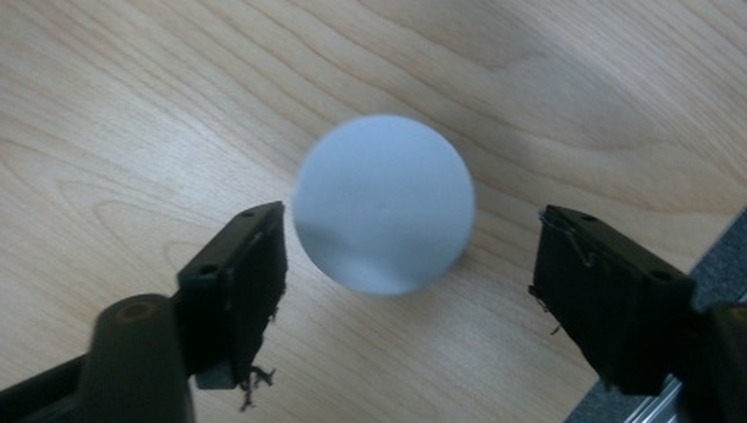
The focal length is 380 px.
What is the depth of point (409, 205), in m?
0.08
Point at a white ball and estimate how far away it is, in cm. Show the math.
Position in the image: (383, 215)
Endpoints: (298, 176), (472, 234)
Size in pixels = √((472 − 298)² + (234 − 176)²) = 183 px
Real size ≈ 4.0 cm
Depth = focal length × real size ÷ size in pixels = 380 × 4.0 ÷ 183 = 8.3 cm
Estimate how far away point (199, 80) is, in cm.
13.3
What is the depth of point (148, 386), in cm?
4.9
